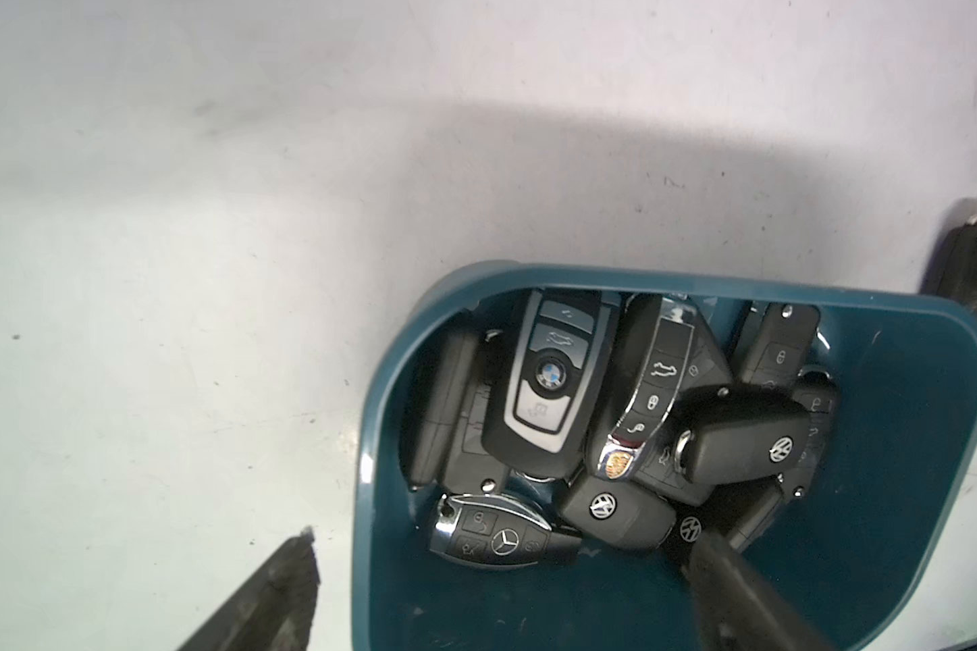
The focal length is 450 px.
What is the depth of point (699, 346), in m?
0.20
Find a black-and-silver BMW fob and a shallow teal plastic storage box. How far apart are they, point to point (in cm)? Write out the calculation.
Black-and-silver BMW fob: pixel (551, 377), depth ≈ 16.3 cm
Shallow teal plastic storage box: pixel (583, 631), depth ≈ 19.6 cm
Offset in the image plane ≈ 11.0 cm
Depth offset = 19.6 - 16.3 = 3.3 cm
Total distance = √(offset in the image plane² + depth offset²) = √(11.0² + 3.3²) = 11.5 cm
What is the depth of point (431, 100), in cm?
16.6
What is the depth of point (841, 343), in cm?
22.4
